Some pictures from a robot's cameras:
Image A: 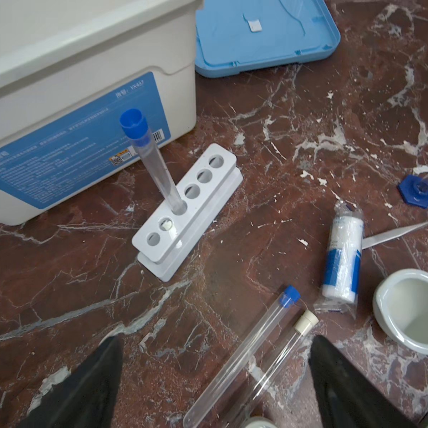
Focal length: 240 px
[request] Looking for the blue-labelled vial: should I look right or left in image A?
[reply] right
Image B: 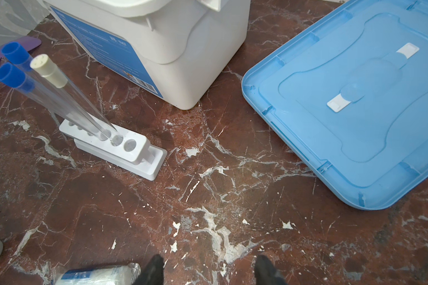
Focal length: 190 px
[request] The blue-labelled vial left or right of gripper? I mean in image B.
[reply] left
